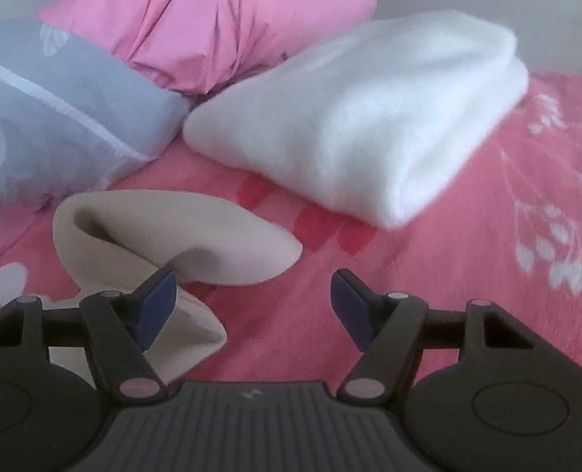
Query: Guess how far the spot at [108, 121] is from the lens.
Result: roughly 34.2 centimetres
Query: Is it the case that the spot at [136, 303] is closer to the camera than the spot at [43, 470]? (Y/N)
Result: N
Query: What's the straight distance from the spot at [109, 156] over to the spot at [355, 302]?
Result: roughly 34.6 centimetres
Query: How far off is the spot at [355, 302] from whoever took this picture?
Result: roughly 11.1 centimetres
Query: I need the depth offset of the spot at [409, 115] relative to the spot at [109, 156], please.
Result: roughly -18.3 centimetres
